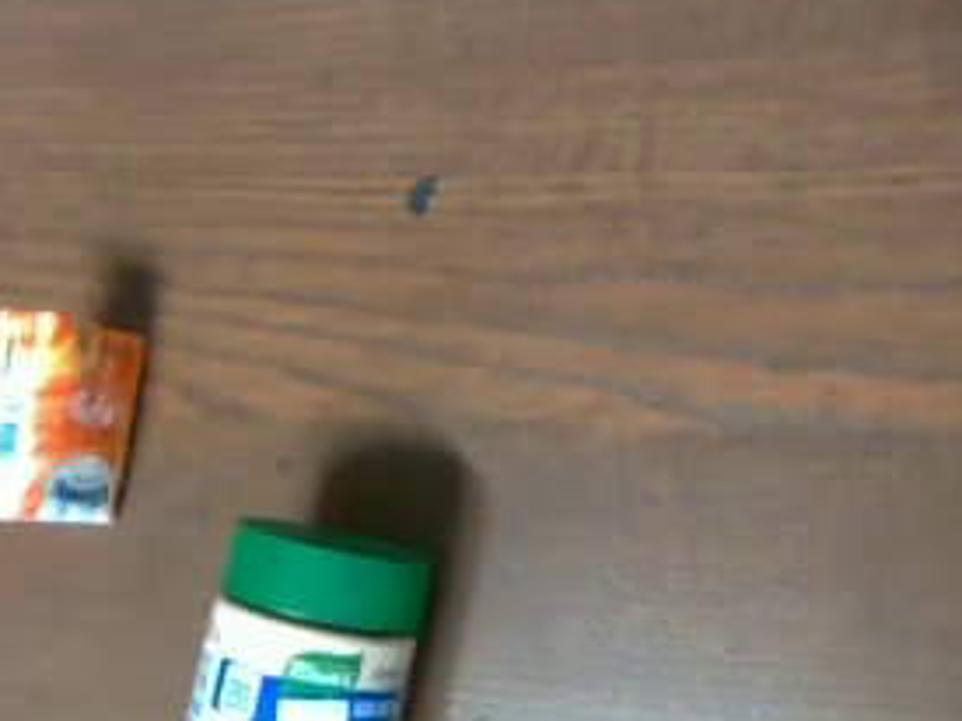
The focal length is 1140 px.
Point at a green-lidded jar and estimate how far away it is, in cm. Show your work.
Location: (323, 593)
Edge pixels: (203, 644), (400, 693)
Size in pixels = √((400 − 203)² + (693 − 644)²) = 203 px
Real size ≈ 6.3 cm
Depth = focal length × real size / size in pixels = 1140 × 6.3 / 203 = 35.4 cm
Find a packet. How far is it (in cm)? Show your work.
Location: (50, 432)
Edge pixels: (36, 520), (72, 320)
Size in pixels = √((72 − 36)² + (520 − 320)²) = 203 px
Real size ≈ 7.3 cm
Depth = focal length × real size / size in pixels = 1140 × 7.3 / 203 = 41.0 cm
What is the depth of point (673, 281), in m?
0.389
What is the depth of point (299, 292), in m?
0.429
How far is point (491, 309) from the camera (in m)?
0.407
